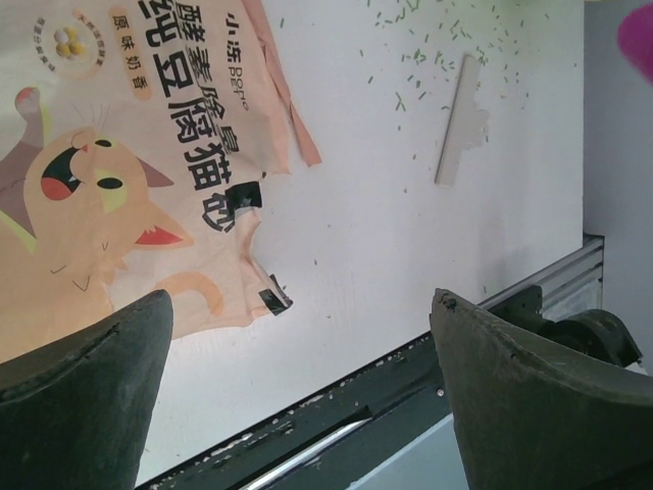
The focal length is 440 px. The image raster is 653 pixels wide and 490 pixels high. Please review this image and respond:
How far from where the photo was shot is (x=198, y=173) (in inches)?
10.69

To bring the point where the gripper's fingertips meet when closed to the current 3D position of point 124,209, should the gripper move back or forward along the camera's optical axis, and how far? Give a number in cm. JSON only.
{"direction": "forward", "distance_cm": 10.2}

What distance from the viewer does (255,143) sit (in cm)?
33.2

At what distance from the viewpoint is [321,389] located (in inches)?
17.09

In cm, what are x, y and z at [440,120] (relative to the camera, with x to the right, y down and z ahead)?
(12.5, -13.7, 48.9)

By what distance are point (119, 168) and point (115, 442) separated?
0.191 metres

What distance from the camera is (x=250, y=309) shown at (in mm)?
324

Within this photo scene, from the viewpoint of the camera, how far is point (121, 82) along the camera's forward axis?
0.260m

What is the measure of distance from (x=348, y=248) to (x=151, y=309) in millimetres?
315

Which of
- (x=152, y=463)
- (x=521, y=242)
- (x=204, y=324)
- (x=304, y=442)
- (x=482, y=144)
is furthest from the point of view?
(x=521, y=242)

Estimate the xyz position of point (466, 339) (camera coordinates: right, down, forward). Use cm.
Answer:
(3.7, 2.5, 11.8)

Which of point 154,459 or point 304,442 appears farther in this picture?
point 304,442

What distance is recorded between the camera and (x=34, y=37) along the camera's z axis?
23.1 centimetres

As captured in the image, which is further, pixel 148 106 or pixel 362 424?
pixel 362 424

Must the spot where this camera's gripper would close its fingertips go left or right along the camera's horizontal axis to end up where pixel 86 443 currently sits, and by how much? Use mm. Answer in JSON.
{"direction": "left", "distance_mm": 41}

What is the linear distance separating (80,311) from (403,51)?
37.8 cm

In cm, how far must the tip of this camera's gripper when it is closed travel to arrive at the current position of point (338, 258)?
27.8

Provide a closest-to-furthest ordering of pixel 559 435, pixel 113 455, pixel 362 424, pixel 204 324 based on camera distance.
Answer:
pixel 559 435, pixel 113 455, pixel 204 324, pixel 362 424

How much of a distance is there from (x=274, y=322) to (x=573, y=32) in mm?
592

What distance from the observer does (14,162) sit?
0.231 meters

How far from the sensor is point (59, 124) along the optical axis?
0.245 meters

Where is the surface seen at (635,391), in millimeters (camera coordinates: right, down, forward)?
(46, 22, 67)

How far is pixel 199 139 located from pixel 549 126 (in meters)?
0.535

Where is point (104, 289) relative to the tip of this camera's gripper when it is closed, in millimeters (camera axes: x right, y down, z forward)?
(-121, 8, 100)

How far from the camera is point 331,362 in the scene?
0.437 meters

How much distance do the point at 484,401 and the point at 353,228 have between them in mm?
331
